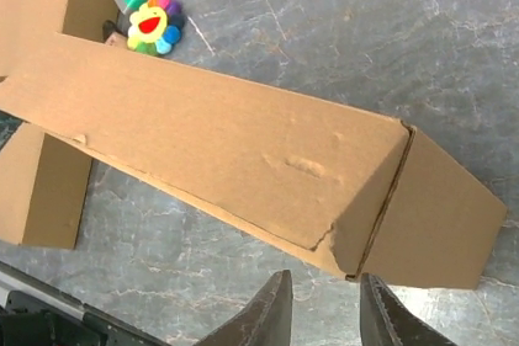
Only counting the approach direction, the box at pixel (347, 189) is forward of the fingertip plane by 1.2 inches.
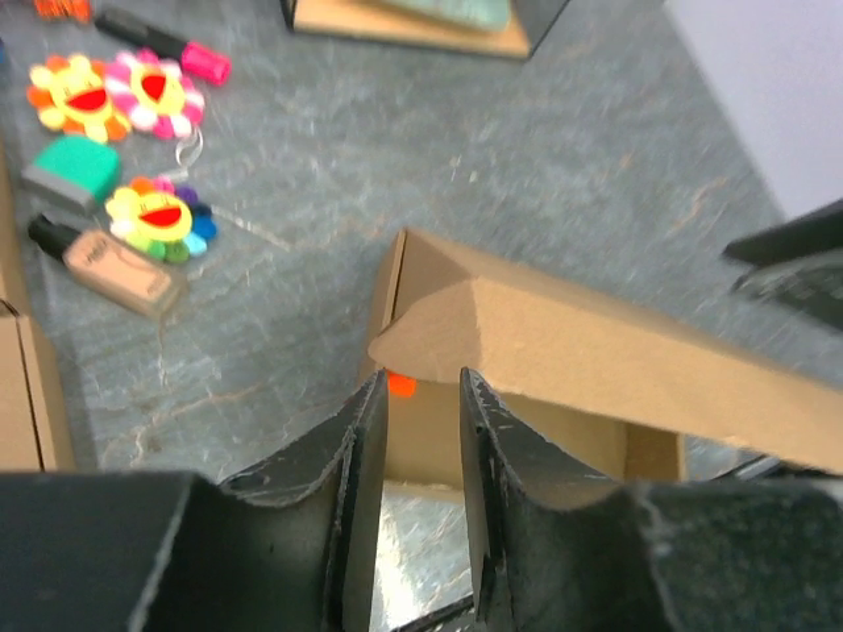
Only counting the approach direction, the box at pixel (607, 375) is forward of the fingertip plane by 1.7 inches.
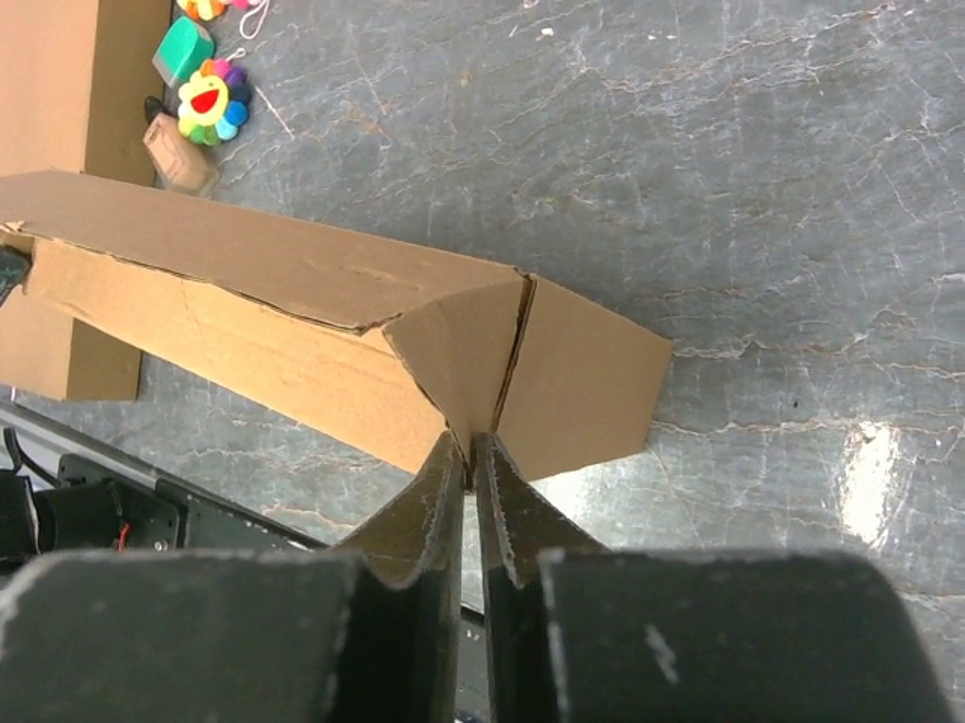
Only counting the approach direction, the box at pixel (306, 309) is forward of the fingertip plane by 0.7 inches.
